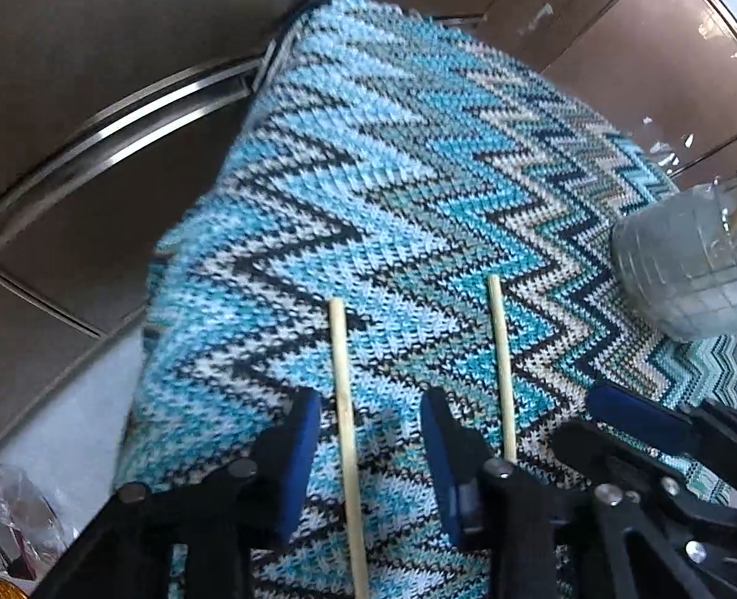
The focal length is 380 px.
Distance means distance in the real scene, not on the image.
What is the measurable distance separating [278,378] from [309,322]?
0.082 ft

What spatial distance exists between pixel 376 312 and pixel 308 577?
0.11 metres

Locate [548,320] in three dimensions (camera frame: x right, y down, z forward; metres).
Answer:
(0.097, 0.011, 0.185)

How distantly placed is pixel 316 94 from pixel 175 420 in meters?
0.17

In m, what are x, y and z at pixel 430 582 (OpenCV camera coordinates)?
(0.027, 0.125, 0.128)

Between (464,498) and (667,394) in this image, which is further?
(667,394)

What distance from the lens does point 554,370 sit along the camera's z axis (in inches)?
7.02

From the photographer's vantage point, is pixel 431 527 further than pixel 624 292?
No

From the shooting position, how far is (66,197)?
7.03 inches

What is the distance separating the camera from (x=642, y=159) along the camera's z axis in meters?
0.29

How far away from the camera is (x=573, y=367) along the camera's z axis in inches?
7.24

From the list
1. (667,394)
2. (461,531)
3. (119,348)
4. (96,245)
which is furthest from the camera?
(119,348)

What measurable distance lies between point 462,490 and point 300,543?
0.270 feet

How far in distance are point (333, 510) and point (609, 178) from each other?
305 millimetres

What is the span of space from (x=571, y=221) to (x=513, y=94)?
0.348ft

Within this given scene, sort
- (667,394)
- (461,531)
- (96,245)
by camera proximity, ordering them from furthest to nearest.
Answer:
(96,245) > (667,394) > (461,531)

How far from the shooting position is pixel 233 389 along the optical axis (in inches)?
4.90

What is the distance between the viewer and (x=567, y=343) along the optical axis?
18.6cm

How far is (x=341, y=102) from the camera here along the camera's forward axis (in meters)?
0.18

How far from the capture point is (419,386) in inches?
5.96

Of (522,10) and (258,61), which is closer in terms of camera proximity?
(258,61)

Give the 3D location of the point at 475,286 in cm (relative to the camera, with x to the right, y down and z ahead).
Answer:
(5.1, -0.6, 17.4)

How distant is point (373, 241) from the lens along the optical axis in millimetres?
160
